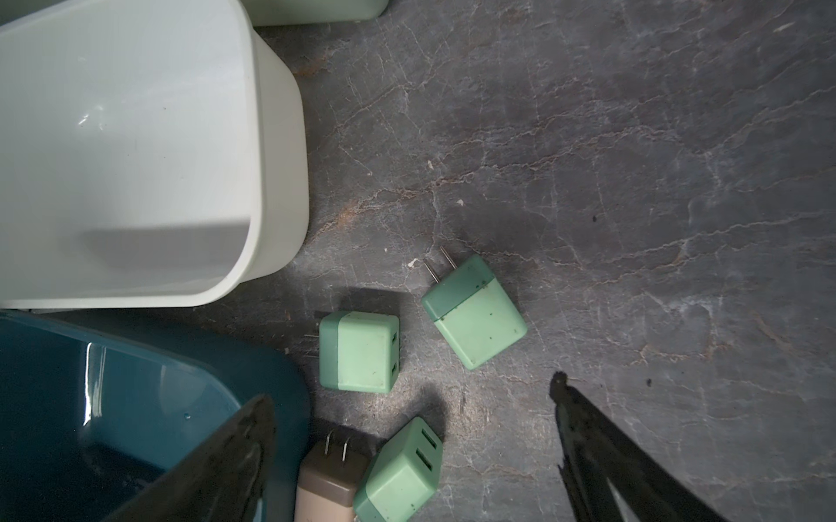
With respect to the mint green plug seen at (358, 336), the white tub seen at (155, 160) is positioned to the left in the frame.
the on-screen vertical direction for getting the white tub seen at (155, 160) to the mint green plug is down
